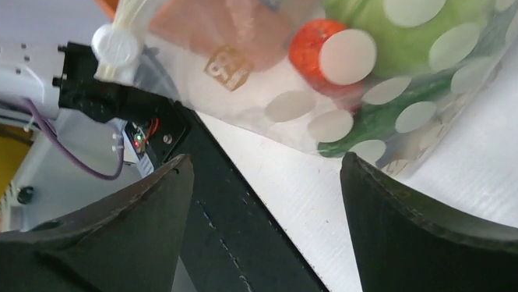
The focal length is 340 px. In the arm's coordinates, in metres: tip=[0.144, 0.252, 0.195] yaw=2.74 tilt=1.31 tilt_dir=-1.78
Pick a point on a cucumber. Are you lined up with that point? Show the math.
Cucumber: at (375, 118)
Going straight down, the gripper lands at: (393, 203)
Offset right in the picture ≈ 0.034 m, after correcting for the viewing angle (in raw pixels, the point is left of the landing spot)
Offset up in the picture ≈ 0.030 m
Picture right, in the arm's axes = (cos(yaw), sin(yaw)) = (cos(2.74), sin(2.74)) = (-0.920, 0.391)
Picture up, in the arm's axes = (-sin(yaw), cos(yaw)) = (-0.391, -0.920)
Move = offset right × picture right + offset up × picture up = 0.034 × (-0.920, 0.391) + 0.030 × (-0.391, -0.920) = (-0.043, -0.014) m
New position = tip + move = (0.144, 0.252) + (-0.043, -0.014) = (0.101, 0.238) m
Length of the move = √((-0.043)² + (-0.014)²) = 0.045 m
Lined up (within 0.02 m)? 0.045 ≥ 0.02, so no
